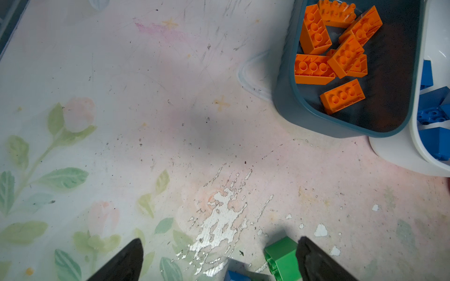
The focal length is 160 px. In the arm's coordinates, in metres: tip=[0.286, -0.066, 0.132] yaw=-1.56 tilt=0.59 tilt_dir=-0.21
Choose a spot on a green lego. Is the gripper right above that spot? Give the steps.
Green lego: pixel (282, 258)
Where the gripper would land: (205, 201)
Gap right in the picture: about 0.093 m
Gap up in the picture: about -0.061 m
Picture right, in the arm's axes = (cos(yaw), sin(yaw)) = (cos(-1.56), sin(-1.56)) = (0.011, -1.000)
Picture up, in the arm's axes = (-sin(yaw), cos(yaw)) = (1.000, 0.011)
Move = gap right * picture right + gap up * picture up = 0.093 * (0.011, -1.000) + (-0.061) * (1.000, 0.011) = (-0.060, -0.094) m
New position = tip + move = (0.286, -0.066) + (-0.060, -0.094) = (0.226, -0.160) m
Length of the move = sqrt((-0.060)^2 + (-0.094)^2) = 0.112 m
Lined up (within 0.02 m)? 0.112 >= 0.02, so no
